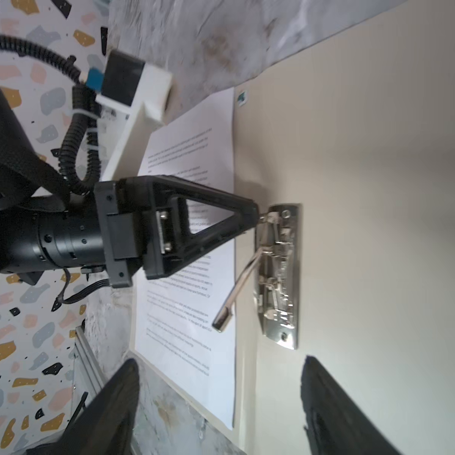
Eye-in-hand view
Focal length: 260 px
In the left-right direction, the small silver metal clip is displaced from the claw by 0.045 m to the right.
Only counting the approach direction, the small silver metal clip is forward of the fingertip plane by 0.107 m.
